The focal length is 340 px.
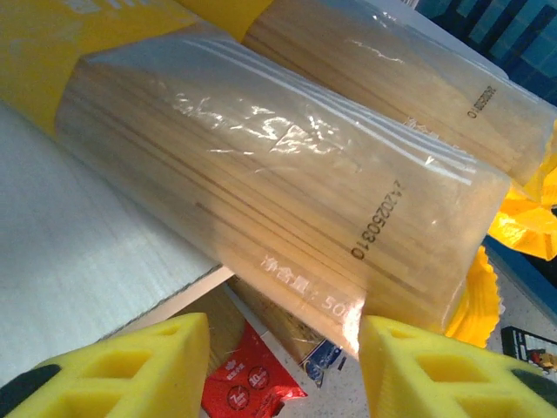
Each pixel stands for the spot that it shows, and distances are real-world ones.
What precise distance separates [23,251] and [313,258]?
86 millimetres

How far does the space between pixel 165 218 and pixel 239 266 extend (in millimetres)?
29

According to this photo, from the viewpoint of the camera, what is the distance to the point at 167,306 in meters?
0.102

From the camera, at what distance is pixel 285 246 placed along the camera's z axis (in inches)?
3.78

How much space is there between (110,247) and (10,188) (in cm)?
4.0

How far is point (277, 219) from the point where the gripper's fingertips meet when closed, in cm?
3.1

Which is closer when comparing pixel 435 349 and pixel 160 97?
pixel 435 349

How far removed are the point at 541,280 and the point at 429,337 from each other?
659 mm

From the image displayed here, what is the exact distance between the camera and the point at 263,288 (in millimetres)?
102

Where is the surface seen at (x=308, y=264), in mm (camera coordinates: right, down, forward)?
(8, 16, 95)

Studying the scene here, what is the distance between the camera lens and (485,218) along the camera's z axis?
92 millimetres

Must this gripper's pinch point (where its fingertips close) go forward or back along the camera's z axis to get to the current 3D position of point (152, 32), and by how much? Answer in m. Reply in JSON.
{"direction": "forward", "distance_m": 0.023}

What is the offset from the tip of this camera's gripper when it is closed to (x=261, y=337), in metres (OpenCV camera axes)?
(-0.020, 0.105, 0.272)

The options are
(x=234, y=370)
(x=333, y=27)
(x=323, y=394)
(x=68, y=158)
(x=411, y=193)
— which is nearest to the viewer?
(x=411, y=193)

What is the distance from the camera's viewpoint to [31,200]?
0.355 feet

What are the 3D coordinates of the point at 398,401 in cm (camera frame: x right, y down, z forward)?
(2.3, 3.7, 6.4)

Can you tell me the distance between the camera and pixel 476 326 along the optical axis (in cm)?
9.4

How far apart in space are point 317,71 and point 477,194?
8.0 cm

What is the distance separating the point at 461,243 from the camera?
89 millimetres

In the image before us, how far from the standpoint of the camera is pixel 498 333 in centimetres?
49.9

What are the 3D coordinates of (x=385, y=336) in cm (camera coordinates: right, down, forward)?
(2.4, 2.8, 7.5)

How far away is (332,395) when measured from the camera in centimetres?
41.3

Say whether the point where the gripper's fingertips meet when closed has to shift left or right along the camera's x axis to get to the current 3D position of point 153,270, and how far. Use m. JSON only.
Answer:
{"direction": "left", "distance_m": 0.040}

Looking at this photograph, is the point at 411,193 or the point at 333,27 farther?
the point at 333,27

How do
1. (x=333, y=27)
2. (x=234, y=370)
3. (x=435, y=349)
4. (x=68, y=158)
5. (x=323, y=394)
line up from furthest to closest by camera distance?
(x=323, y=394) > (x=234, y=370) > (x=333, y=27) > (x=68, y=158) > (x=435, y=349)

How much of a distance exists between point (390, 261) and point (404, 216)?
0.50 inches

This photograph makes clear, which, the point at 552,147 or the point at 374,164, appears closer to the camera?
the point at 374,164
